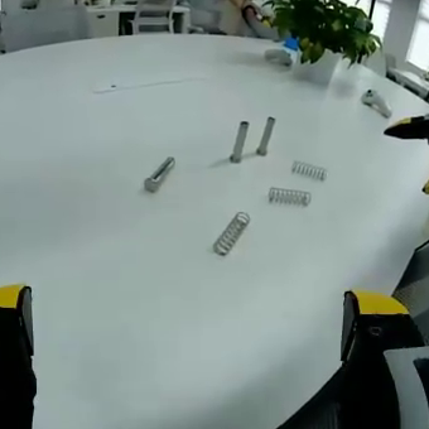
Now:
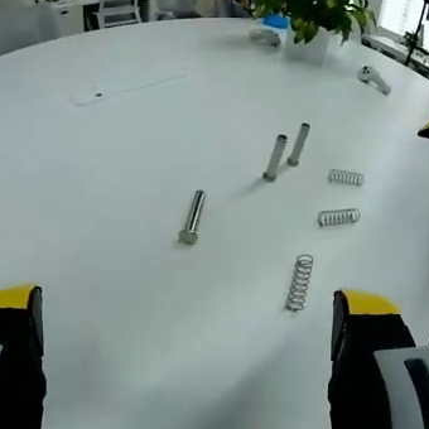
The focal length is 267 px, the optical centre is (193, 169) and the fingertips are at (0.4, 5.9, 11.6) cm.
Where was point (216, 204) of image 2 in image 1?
[182, 170]
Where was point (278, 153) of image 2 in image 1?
[242, 137]
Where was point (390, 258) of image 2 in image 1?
[333, 238]
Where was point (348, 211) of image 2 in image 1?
[300, 193]
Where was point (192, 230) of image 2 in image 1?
[156, 180]
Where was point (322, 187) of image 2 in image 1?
[283, 174]
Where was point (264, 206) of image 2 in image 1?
[223, 179]
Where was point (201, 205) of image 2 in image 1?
[169, 167]
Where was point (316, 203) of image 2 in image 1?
[270, 182]
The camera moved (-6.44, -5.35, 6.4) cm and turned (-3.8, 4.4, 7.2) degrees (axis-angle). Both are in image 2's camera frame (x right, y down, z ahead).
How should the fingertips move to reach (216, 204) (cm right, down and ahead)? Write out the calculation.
Same point in image 1: (182, 170)
Lens distortion: small
Corrected for the turn = (182, 170) rotated by (3.8, -4.4, -7.2) degrees = (160, 155)
Shift in x = 160 - 216 = -56 px
Pixels from centre = 160 - 193 = -33 px
Depth = (focal length * move right - pixels from centre * move ahead) / shift = (267 * (-6.44) - (-33) * 6.4) / (-56) = (-1719.48 - (-211.2)) / (-56) = -1508.28 / (-56) = 26.9 cm
Right of the camera = (x - centre x) * depth / focal length = (216 - 193) * 26.9 / 267 = 2.3 cm
Down from the camera = (y - centre y) * depth / focal length = (204 - 169) * 26.9 / 267 = 3.5 cm
Offset = (right, down, depth) - fingertips = (2.3, 3.5, 26.9) - (0.4, 5.9, 11.6) = (1.9, -2.4, 15.3) cm
Would the fingertips close on that exact spot? no
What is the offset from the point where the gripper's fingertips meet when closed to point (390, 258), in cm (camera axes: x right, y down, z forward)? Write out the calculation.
Same point in image 1: (333, 238)
Lens distortion: too large to triangulate
Estimated depth ~ 22.2 cm
Right of the camera ~ 21.6 cm
Down from the camera ~ 9.7 cm
Offset = (right, down, depth) - fingertips = (21.6, 9.7, 22.2) - (0.4, 5.9, 11.6) = (21.2, 3.8, 10.6) cm
Would the fingertips close on that exact spot? no
